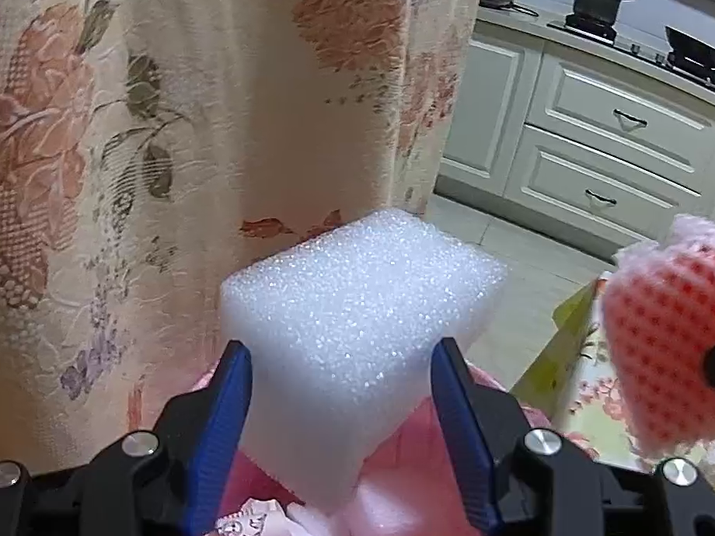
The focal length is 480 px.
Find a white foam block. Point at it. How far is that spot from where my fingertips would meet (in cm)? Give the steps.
Where the fingertips would meet: at (340, 361), depth ≈ 13.1 cm
White foam block: at (354, 322), depth ≈ 12.0 cm
Ahead = object depth - fingertip depth = 12.0 - 13.1 = -1.1 cm
Right of the fingertips ≈ 0.4 cm
Down from the fingertips ≈ -1.3 cm
Straight-line distance = √(ahead² + right² + down²) = √((-1.1)² + 0.4² + (-1.3)²) = 1.7 cm
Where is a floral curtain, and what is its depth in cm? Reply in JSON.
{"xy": [72, 36], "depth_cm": 12.5}
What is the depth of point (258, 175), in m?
0.297
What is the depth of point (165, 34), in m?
0.189
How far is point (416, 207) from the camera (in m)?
0.622
